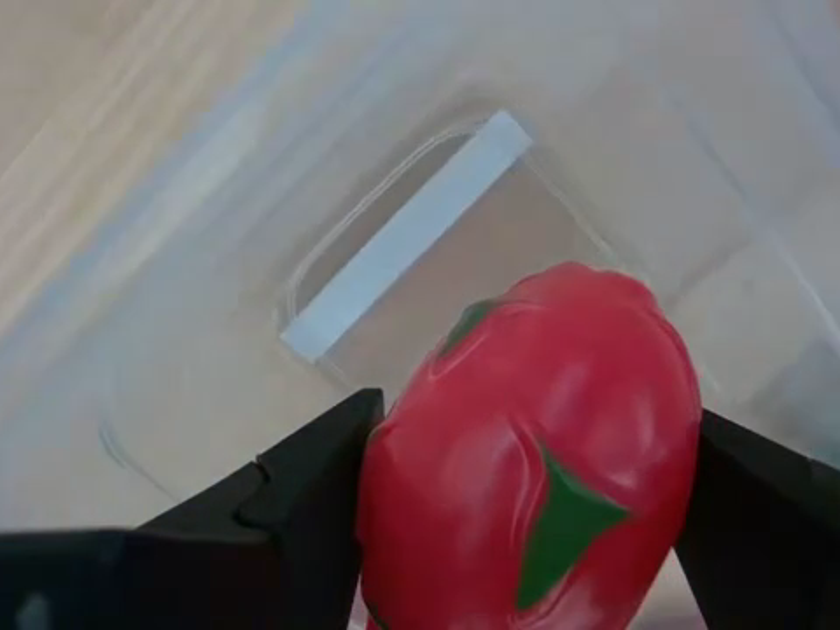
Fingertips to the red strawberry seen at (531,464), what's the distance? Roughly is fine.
4 centimetres
